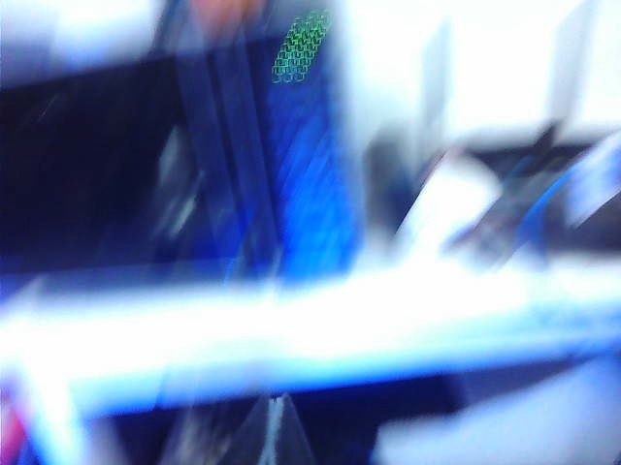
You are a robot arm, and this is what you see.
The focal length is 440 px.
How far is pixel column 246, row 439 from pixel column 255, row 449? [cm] About 0.3 cm.
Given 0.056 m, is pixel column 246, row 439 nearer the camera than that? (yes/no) No.
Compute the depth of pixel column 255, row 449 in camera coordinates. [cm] About 7.8 cm.
